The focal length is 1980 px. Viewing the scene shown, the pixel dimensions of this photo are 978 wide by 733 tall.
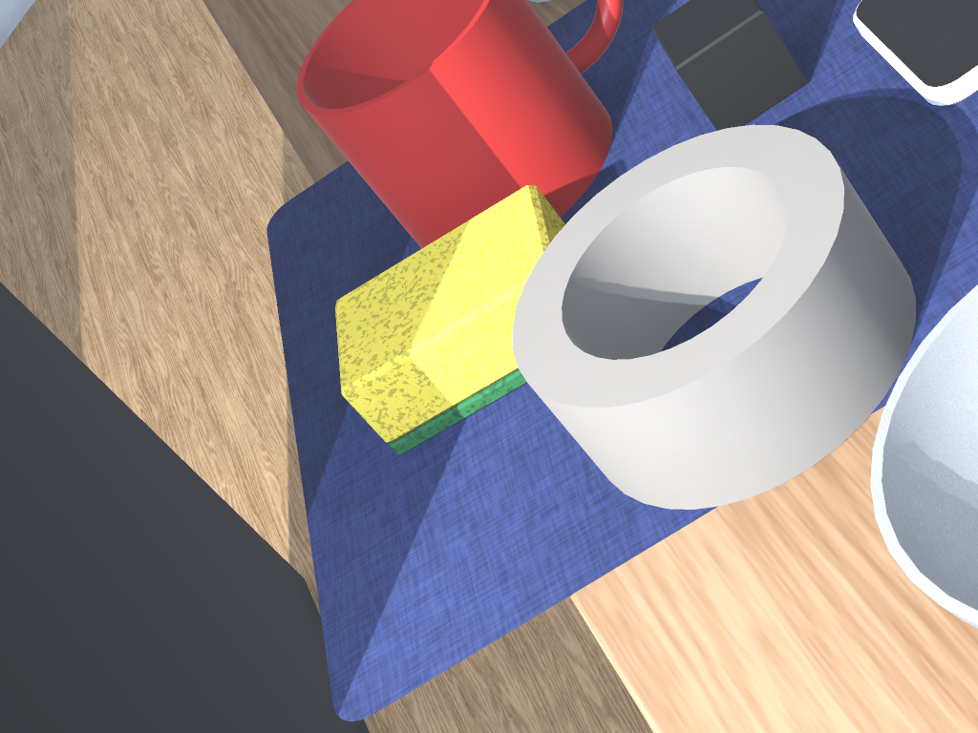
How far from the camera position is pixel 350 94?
758mm

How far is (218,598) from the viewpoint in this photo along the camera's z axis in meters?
1.687

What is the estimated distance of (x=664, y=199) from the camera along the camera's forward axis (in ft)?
2.025

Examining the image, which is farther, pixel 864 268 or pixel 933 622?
pixel 864 268

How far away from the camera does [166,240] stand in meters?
2.748

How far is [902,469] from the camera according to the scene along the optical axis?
0.496m

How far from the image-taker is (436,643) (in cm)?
60.7

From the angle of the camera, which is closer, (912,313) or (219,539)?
(912,313)

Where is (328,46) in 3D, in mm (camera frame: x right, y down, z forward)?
(-61, -121, 750)

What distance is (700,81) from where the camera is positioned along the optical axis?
685mm

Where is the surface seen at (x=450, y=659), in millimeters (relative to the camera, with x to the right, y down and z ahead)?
(-12, 89, 598)

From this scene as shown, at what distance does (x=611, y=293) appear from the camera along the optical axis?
62.3cm

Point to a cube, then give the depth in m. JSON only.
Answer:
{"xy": [729, 58], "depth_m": 0.682}

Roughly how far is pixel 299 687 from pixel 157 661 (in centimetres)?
31.7

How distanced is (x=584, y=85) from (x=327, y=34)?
0.326ft

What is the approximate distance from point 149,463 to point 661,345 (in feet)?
4.018

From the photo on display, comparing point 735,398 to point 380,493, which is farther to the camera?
point 380,493

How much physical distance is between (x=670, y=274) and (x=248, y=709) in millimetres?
982
